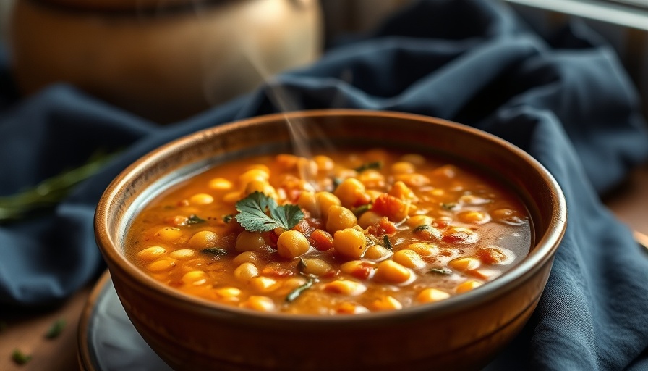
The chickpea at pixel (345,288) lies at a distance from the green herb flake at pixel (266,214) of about 0.057 meters.
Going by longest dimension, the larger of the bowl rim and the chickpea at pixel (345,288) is the bowl rim.
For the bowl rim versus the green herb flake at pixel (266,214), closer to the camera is the bowl rim.
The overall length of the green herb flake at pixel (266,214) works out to 0.025 meters.
